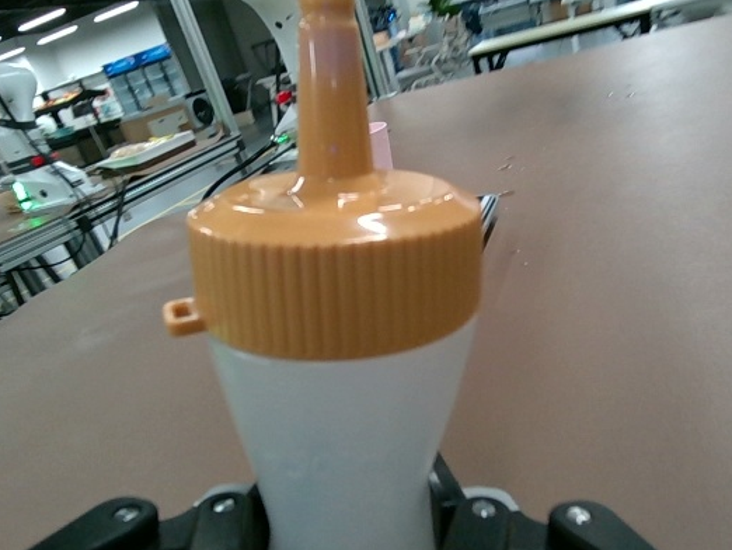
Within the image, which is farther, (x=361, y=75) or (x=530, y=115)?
(x=530, y=115)

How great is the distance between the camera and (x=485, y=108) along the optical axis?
3.554 ft

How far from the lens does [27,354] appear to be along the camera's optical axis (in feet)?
1.936

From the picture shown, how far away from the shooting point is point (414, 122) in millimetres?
1155

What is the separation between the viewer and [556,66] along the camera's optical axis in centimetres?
130.9

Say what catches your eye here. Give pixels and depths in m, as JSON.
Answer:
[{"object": "bottle", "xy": [335, 390], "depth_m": 0.080}]

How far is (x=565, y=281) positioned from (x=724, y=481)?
19.9 centimetres

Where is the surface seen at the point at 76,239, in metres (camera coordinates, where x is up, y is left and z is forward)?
(0.098, 0.785, 1.524)

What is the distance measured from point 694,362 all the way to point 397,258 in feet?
0.913

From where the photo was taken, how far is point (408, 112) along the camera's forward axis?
1286 millimetres

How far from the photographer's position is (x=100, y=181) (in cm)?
174.3

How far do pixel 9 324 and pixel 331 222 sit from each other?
0.764 meters

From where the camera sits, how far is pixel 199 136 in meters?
2.226

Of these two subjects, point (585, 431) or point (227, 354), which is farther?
point (585, 431)

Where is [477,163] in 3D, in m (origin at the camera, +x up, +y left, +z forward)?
(0.155, -0.156, 0.743)

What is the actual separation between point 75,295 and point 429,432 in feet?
2.445

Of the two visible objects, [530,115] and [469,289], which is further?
[530,115]

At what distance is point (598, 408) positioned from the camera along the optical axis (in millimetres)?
276
